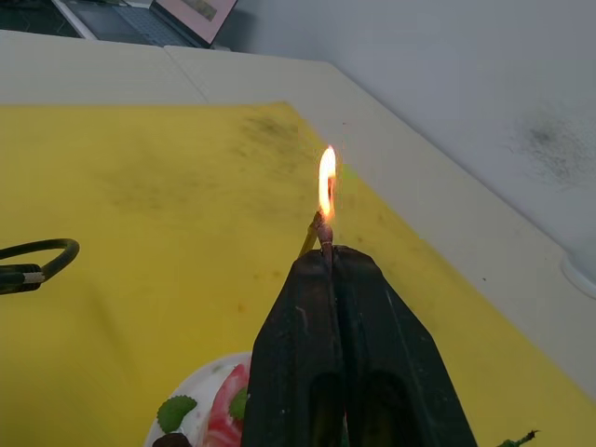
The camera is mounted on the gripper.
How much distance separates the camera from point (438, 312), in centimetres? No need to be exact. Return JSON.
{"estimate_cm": 33}
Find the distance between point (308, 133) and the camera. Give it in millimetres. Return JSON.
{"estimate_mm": 482}
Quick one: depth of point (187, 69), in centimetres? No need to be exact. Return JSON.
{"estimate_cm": 54}
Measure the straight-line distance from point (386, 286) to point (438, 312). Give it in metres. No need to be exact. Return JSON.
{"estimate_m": 0.28}
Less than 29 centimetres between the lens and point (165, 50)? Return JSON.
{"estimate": false}
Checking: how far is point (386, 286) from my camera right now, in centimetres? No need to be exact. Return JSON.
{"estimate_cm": 8}
